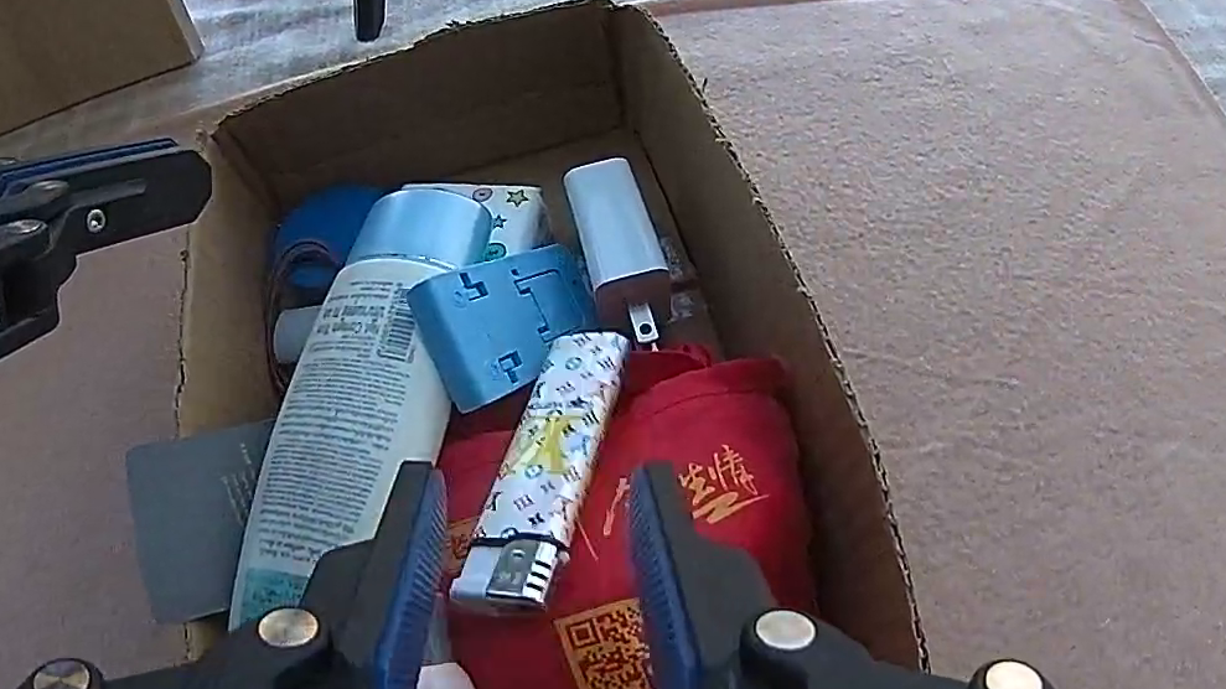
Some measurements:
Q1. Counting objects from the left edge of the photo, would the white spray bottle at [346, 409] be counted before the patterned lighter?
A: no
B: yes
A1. B

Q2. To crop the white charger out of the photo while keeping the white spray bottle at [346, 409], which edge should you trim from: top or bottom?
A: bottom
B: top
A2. B

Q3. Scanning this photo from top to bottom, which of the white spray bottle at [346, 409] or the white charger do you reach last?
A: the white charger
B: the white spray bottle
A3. B

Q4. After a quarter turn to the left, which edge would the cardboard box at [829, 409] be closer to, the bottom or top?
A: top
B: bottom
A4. A

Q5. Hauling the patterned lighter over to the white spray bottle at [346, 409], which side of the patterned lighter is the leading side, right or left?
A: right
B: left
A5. B

